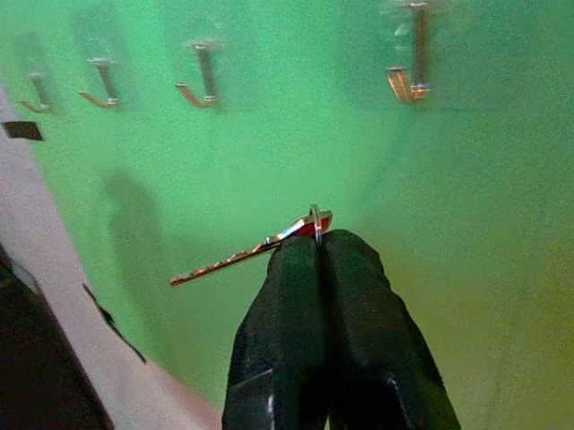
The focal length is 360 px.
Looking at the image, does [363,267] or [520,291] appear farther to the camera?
[520,291]

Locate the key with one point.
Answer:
[247, 253]

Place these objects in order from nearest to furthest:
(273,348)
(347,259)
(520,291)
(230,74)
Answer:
(273,348)
(347,259)
(520,291)
(230,74)

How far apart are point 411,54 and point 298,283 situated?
0.217 feet

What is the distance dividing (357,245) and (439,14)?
58 mm

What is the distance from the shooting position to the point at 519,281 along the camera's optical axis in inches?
3.90

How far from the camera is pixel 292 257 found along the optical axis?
0.079 metres

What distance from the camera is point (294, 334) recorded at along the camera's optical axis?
0.199 ft

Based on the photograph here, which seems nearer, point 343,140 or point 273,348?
point 273,348

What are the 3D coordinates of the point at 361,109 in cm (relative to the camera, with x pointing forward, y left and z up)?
(10.8, -2.2, 3.1)

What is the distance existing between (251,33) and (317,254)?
0.276 ft

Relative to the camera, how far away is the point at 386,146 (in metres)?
0.108

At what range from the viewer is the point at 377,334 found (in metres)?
0.061

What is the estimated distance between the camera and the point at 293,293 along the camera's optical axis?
6.9 cm

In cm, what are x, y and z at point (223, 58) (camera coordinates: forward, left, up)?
(13.6, 2.4, 5.8)

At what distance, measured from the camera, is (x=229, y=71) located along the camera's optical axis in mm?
137

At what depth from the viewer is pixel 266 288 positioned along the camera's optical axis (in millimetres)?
73

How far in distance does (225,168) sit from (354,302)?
0.347 feet
